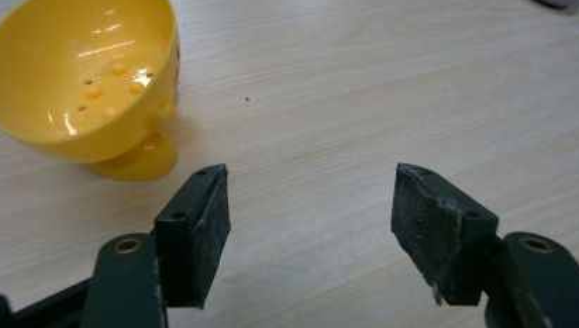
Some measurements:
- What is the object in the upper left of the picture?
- A yellow footed bowl
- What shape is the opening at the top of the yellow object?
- Its opening is round.
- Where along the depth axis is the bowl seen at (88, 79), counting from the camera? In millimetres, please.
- roughly 164 mm
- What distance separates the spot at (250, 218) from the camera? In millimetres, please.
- roughly 149 mm
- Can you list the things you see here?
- I see a yellow bowl with a foot, a light wood-grain surface, the two dark gripper fingers, and part of a dark object at the top right edge.
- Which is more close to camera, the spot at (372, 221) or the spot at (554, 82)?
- the spot at (372, 221)
